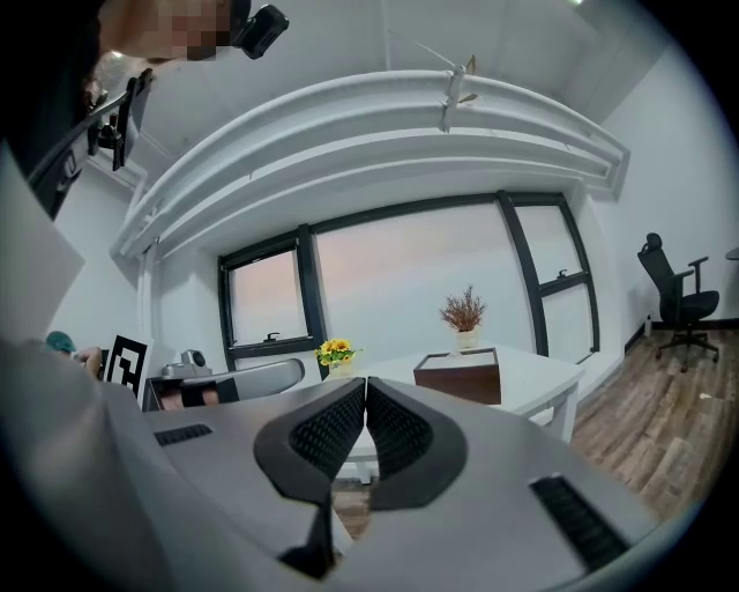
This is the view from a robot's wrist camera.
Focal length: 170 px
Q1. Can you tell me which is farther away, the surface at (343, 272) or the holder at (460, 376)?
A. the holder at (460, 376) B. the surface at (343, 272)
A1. B

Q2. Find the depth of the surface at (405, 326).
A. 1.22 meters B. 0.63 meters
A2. A

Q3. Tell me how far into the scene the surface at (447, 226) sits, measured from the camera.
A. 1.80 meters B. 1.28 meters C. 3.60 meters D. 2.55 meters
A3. B

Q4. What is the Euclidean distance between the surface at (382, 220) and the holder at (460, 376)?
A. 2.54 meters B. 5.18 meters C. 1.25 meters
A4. C

